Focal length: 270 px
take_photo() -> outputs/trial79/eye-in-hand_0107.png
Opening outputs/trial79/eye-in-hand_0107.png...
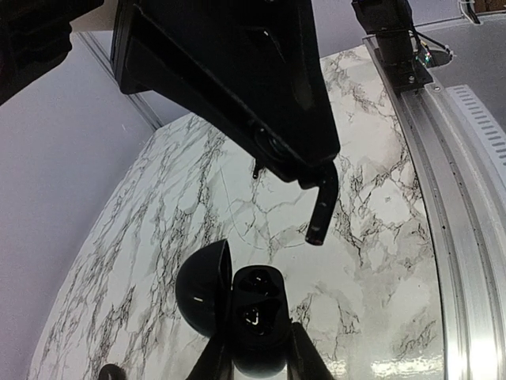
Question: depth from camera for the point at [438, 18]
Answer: ~44.9 cm

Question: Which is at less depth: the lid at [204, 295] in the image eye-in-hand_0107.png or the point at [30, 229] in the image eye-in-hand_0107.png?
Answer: The lid at [204, 295] in the image eye-in-hand_0107.png

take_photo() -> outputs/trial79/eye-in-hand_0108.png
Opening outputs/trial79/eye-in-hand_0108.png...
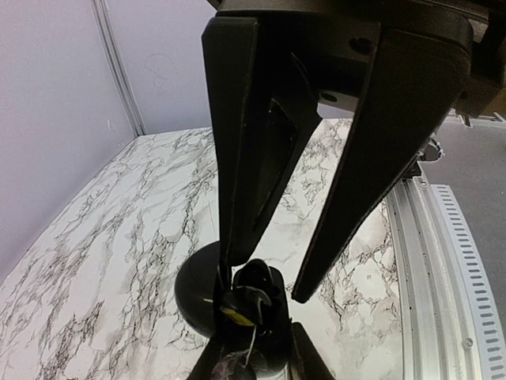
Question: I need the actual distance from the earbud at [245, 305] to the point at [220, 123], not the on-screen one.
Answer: ~5.4 cm

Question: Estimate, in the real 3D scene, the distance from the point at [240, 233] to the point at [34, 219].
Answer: ~66.5 cm

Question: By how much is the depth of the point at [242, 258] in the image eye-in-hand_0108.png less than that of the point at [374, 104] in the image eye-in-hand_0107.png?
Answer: 25.8 cm

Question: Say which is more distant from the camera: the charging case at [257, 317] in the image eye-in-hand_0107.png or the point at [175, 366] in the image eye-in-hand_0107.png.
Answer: The point at [175, 366] in the image eye-in-hand_0107.png

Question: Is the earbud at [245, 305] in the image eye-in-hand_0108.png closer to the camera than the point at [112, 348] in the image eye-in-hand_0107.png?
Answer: Yes

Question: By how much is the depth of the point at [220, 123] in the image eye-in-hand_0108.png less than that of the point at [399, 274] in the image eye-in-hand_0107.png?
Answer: 12.0 cm

